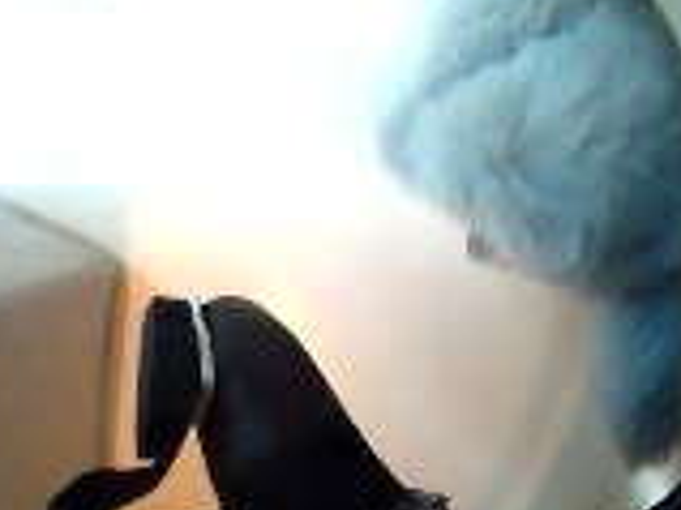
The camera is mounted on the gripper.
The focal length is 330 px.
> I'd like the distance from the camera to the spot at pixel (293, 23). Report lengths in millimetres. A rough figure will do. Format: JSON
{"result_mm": 150}
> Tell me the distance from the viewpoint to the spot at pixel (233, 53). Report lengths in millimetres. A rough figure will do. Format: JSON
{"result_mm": 154}
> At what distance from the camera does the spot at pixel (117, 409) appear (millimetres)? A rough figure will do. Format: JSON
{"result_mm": 198}
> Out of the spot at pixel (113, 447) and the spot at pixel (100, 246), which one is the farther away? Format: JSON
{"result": "spot at pixel (113, 447)"}
